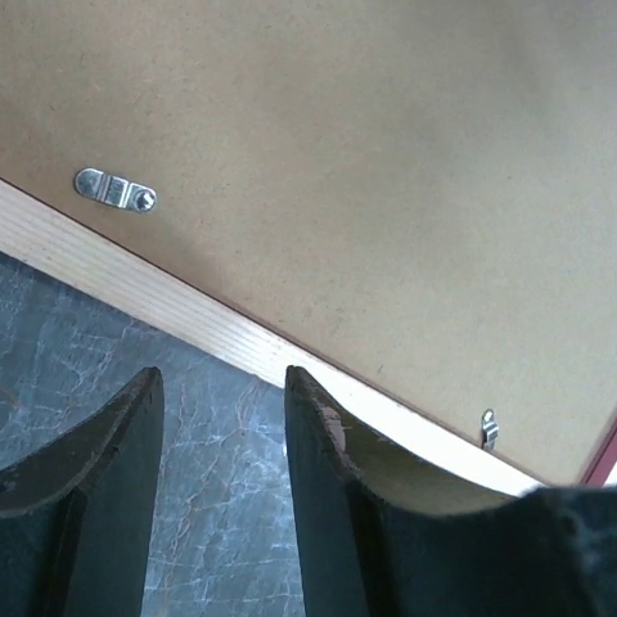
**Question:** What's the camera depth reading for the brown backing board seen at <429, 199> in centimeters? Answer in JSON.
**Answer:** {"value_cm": 20.6}

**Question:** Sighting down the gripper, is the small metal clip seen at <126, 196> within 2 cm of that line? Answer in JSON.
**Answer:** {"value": false}

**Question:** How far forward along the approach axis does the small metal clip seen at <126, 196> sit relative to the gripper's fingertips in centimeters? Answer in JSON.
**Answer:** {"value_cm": 4.1}

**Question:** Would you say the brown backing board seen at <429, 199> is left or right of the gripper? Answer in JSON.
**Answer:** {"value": "right"}

